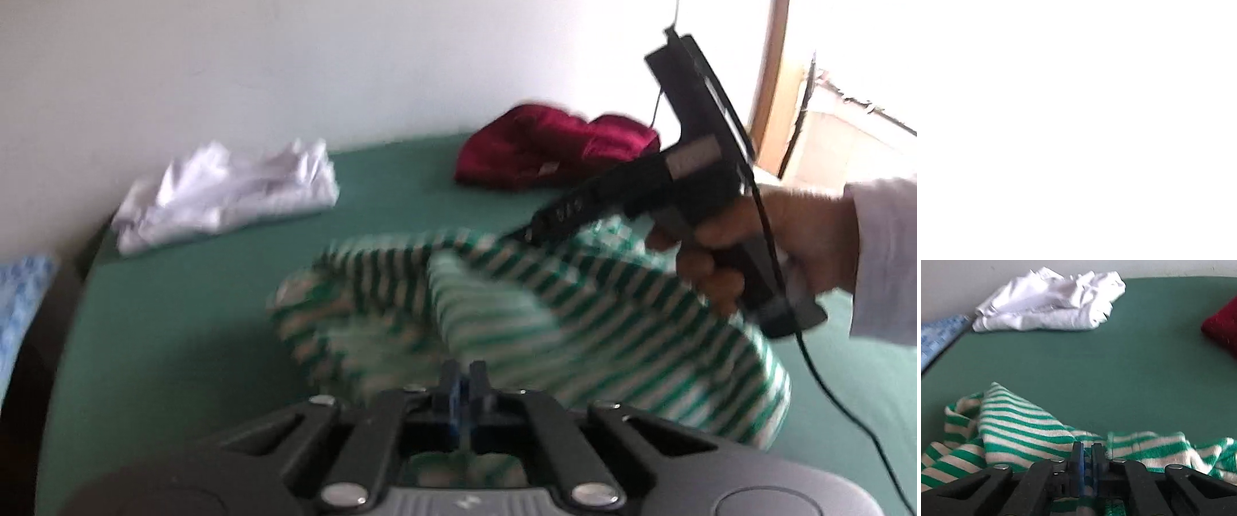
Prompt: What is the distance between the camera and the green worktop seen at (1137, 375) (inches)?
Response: Approx. 10.3 inches

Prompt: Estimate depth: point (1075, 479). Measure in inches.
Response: Approx. 3.8 inches

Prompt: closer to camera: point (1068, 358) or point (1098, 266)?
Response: Point (1068, 358)

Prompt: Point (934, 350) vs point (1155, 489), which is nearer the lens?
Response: Point (1155, 489)

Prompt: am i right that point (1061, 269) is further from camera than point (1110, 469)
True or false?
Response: True

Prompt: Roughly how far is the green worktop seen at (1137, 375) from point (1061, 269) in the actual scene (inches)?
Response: Approx. 13.5 inches

